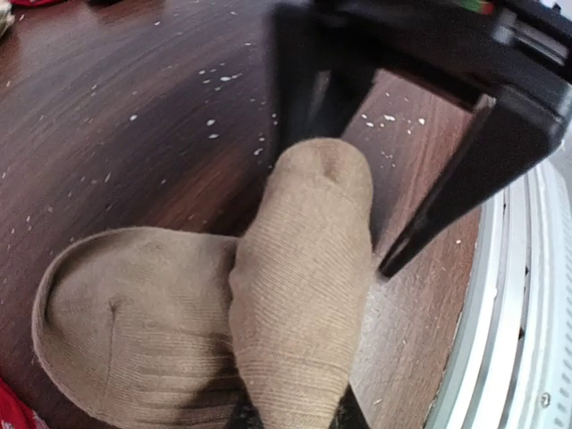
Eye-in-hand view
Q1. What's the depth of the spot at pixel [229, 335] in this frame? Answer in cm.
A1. 8.7cm from the camera.

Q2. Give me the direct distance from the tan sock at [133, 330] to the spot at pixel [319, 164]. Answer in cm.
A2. About 7.3cm, straight-line.

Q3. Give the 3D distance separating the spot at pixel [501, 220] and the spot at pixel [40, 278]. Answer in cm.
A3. It comes to 26.8cm.

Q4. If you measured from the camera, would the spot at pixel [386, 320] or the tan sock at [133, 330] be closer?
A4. Pretty sure it's the tan sock at [133, 330].

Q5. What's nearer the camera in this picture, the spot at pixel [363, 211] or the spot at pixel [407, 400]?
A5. It's the spot at pixel [363, 211].

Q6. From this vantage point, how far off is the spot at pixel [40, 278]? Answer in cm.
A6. I'd say 8.8cm.

